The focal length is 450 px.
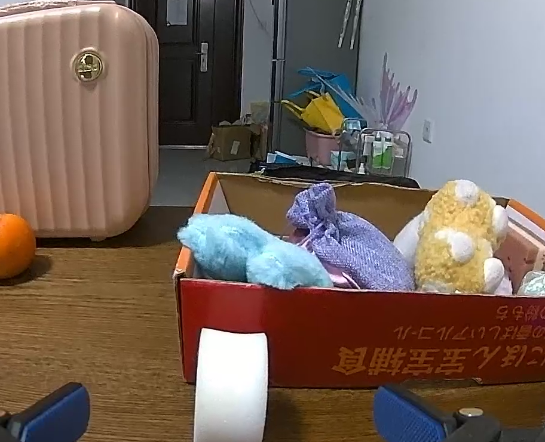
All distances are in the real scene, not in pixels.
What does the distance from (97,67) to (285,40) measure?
2.661 m

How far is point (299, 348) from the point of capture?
9.33 inches

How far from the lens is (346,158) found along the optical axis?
88.70 inches

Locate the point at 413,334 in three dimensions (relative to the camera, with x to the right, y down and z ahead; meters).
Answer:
(0.080, 0.062, 0.237)

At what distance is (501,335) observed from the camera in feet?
0.791

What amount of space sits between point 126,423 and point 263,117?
4.376 metres

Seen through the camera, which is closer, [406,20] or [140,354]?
[140,354]

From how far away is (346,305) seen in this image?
8.93 inches

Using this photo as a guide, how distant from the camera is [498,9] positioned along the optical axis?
120.9cm

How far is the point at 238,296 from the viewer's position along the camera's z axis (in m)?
0.224

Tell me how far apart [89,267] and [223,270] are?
20.4cm

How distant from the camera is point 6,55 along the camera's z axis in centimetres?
33.9

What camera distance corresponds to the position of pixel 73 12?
1.114 feet

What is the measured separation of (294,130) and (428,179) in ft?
4.374

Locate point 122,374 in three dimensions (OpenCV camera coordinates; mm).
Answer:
(-91, 92, 250)

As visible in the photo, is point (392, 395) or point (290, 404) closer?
point (392, 395)

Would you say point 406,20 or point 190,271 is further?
point 406,20
